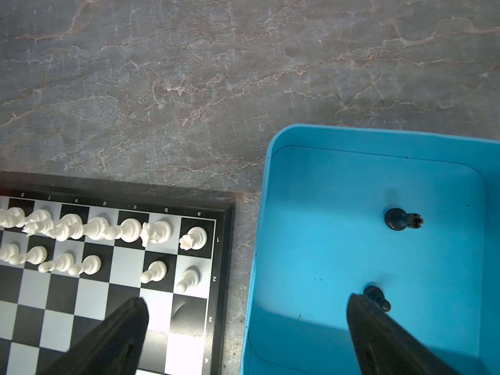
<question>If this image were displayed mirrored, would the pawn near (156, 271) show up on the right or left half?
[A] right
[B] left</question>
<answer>[A] right</answer>
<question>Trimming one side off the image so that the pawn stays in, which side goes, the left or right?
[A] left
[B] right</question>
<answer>[B] right</answer>
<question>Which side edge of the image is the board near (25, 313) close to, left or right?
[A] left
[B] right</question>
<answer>[A] left</answer>
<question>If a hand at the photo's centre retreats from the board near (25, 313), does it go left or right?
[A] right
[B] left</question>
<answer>[A] right</answer>
